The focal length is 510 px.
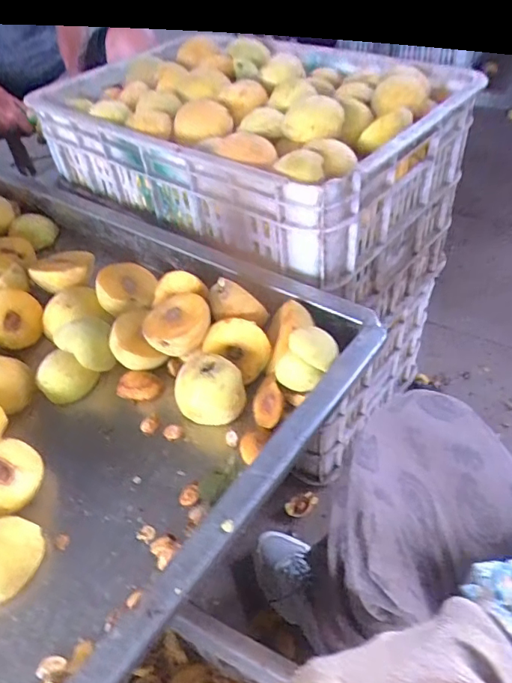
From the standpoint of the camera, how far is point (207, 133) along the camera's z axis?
2.021 ft

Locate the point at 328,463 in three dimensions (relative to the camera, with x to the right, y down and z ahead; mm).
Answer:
(118, 196, 827)

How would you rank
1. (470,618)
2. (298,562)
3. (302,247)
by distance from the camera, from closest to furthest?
1. (470,618)
2. (302,247)
3. (298,562)

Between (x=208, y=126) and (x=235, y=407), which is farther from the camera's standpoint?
(x=208, y=126)

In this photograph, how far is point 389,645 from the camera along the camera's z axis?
26.5cm

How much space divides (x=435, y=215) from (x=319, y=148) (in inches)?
10.54

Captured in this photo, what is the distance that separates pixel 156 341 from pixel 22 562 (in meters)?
0.209

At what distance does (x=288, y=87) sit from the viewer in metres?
0.626

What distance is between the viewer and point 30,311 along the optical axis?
563 millimetres

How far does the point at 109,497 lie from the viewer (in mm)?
425

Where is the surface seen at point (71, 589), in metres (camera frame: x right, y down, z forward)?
(-0.135, 0.181, 0.375)

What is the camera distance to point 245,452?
43.6 centimetres

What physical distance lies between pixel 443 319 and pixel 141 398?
0.817 m

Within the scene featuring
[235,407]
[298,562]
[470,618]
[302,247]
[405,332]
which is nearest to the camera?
[470,618]

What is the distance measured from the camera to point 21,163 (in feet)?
4.697

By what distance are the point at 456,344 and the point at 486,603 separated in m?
0.834

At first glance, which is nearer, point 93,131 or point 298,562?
point 93,131

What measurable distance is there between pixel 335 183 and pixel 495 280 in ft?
3.004

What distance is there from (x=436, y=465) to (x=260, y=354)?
0.196m

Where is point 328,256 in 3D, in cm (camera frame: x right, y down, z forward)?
(7.3, -8.6, 52.1)

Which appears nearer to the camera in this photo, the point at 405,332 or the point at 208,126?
the point at 208,126

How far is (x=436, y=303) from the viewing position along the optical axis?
3.765 feet

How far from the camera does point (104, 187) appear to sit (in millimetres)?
711
